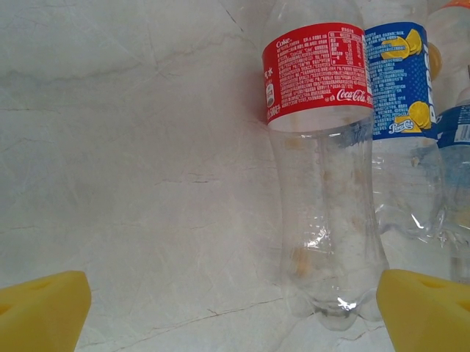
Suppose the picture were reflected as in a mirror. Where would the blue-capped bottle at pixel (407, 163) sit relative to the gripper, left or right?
left
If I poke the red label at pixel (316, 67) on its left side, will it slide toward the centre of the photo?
no
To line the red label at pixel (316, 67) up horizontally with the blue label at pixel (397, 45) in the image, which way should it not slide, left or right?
left
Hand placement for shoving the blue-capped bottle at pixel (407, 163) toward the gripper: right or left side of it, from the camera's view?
right
